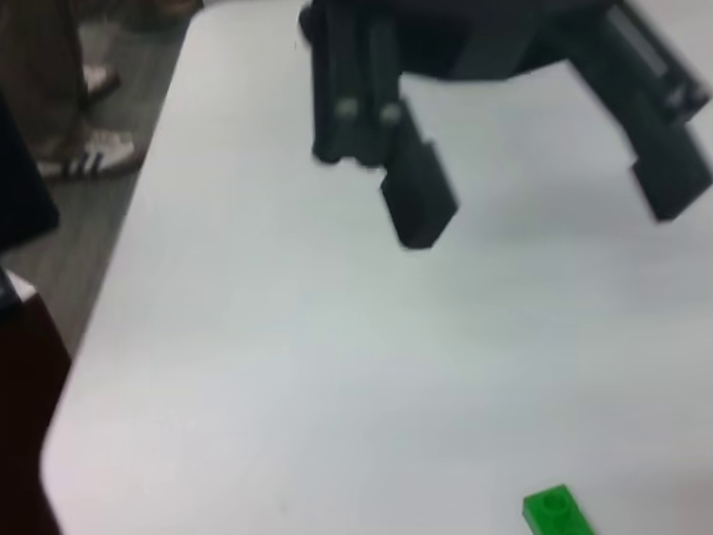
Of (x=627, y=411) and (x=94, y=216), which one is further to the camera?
(x=94, y=216)

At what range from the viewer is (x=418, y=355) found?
0.350m

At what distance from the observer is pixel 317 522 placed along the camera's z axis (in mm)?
299

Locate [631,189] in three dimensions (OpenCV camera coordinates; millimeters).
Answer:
(128, -36, 411)

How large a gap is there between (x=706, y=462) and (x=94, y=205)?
1.502m

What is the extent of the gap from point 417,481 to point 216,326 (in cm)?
11.7

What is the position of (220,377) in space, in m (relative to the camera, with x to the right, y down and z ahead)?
(-0.054, 0.044, 0.354)

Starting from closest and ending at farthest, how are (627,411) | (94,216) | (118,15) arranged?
(627,411) → (94,216) → (118,15)

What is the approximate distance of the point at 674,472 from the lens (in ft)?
0.976

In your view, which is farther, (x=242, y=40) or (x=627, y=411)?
(x=242, y=40)

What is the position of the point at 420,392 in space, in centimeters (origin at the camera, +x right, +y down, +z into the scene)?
(2.4, 4.8, 33.6)

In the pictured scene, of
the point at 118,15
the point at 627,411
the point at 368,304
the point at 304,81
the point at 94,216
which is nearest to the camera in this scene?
the point at 627,411

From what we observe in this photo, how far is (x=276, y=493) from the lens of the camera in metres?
0.310

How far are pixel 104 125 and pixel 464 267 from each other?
4.693 feet

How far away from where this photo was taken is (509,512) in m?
0.294

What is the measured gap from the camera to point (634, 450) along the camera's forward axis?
0.306 meters

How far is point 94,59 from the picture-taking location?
1.902 metres

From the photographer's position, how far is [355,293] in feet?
1.249

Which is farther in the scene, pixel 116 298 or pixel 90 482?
pixel 116 298

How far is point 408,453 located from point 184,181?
0.684 ft

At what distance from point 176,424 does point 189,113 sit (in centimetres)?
22.1

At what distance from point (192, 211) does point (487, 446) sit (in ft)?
0.649

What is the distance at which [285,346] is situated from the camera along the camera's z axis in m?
0.363
